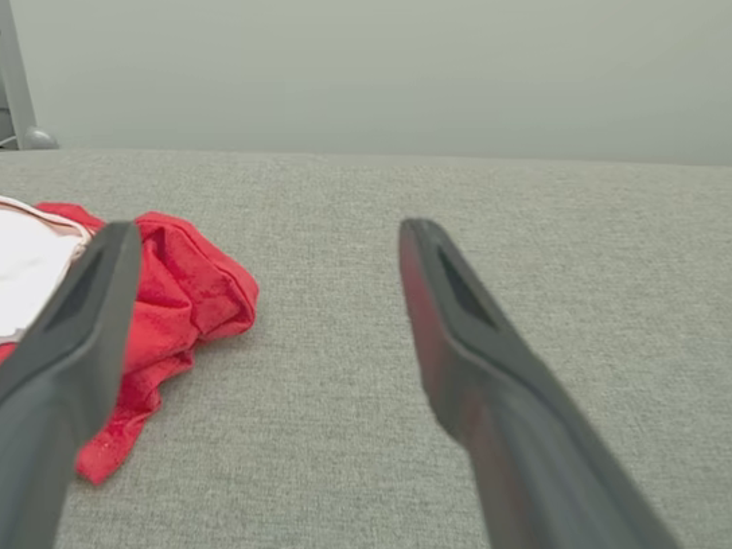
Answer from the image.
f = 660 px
Find the depth of the surface at [0, 180].
1) 85.2 cm 2) 40.8 cm
2

Tell me the distance from the viewpoint to the garment at pixel [176, 300].
1) 18.5 cm 2) 13.0 cm 3) 37.4 cm 4) 26.3 cm
4

Is the surface at [152, 507] less than 56 cm from the camera?
1) No 2) Yes
2

Looking at this photo, what's the depth of the surface at [357, 326]?
1) 31.9 cm 2) 19.0 cm
1

Which is nearer to us in this shot, the surface at [271, 133] or the surface at [635, 217]?
1) the surface at [635, 217] 2) the surface at [271, 133]
1

What's the z-distance of the surface at [467, 347] from the camera?
1) 13.5 cm 2) 8.4 cm
2

Can you tell how far the surface at [705, 237] is from the camera?
1) 87.7 cm 2) 18.7 cm 3) 40.5 cm 4) 8.7 cm
3

The garment at pixel [176, 300] and the surface at [152, 507]: distance?
1) 5.0 cm 2) 7.8 cm
2

